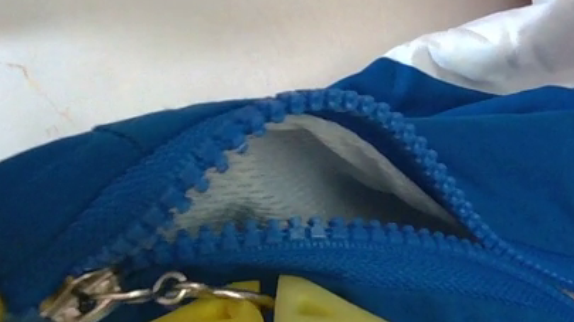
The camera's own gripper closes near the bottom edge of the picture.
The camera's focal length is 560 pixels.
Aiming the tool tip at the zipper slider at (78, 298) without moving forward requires 3 centimetres to the left and 1 centimetre up.
